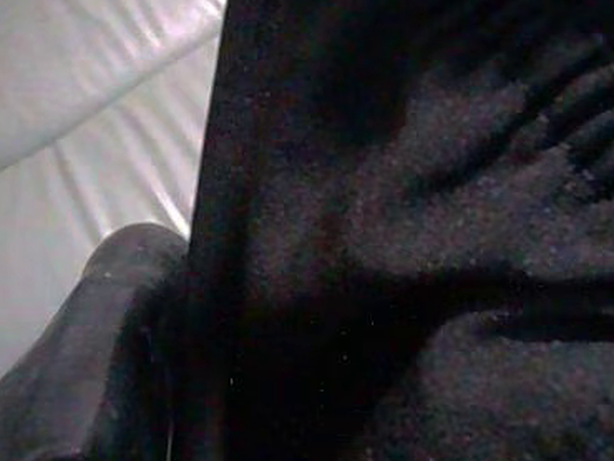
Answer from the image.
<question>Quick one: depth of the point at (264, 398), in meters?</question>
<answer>about 0.076 metres</answer>
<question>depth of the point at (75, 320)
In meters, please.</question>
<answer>about 0.071 metres</answer>
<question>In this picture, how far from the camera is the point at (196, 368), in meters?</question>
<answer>about 0.080 metres</answer>
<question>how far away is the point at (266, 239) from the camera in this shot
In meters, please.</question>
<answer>about 0.073 metres</answer>
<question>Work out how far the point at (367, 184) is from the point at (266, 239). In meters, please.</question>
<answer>about 0.013 metres</answer>
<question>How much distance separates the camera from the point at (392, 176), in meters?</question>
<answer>about 0.069 metres</answer>
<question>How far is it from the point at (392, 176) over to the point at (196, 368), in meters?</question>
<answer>about 0.033 metres</answer>
